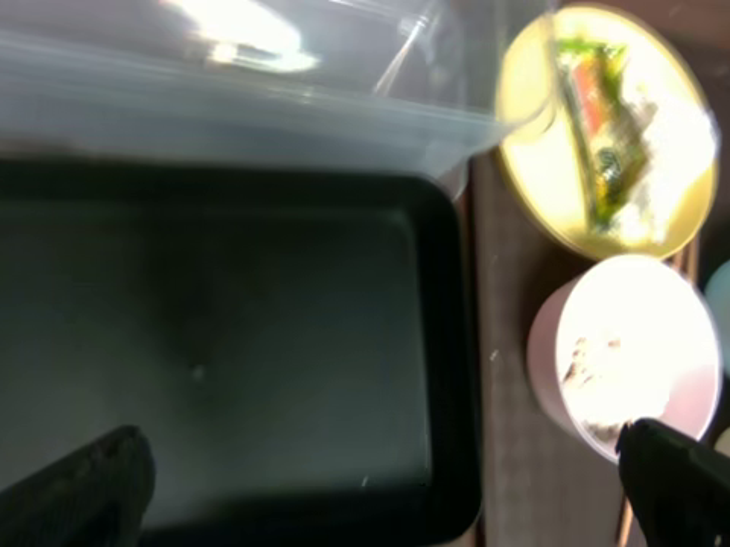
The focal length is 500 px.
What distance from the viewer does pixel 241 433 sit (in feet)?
0.824

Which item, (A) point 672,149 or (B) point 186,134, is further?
(A) point 672,149

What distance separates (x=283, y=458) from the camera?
25.5 cm

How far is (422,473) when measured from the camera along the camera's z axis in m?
0.276

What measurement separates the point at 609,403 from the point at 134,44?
34.7 cm

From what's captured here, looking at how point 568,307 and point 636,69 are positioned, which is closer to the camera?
point 568,307

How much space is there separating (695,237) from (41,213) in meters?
0.421

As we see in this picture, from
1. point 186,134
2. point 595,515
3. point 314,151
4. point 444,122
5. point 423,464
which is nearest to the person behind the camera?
point 444,122

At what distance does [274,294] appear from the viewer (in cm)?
26.7

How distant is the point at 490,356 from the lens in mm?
299

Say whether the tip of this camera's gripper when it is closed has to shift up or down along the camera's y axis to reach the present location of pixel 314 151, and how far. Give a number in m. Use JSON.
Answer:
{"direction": "up", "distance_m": 0.097}

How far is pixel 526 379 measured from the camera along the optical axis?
304 mm

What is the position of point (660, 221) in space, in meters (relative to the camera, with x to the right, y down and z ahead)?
(0.211, -0.037, 0.344)

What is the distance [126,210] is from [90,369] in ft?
0.261

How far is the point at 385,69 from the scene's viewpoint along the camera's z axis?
30.0 cm

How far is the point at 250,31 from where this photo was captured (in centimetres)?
28.3

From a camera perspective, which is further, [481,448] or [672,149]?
[672,149]

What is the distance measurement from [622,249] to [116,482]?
33.4 cm

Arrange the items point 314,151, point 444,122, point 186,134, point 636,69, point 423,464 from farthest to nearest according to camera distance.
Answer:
point 636,69 > point 423,464 > point 314,151 > point 186,134 > point 444,122

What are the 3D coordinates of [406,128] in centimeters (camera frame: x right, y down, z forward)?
(1.8, -6.3, 21.3)

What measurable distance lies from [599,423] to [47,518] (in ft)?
1.011

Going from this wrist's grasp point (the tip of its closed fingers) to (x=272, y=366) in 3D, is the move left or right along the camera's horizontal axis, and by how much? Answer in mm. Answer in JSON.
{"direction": "left", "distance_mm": 50}

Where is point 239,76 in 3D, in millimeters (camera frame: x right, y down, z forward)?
(-44, -69, 173)

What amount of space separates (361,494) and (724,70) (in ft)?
1.460

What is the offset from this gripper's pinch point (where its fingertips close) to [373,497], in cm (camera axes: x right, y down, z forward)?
(0.2, 8.7, 17.1)

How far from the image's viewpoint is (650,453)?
8.5 centimetres

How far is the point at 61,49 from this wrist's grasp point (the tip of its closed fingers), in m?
0.160
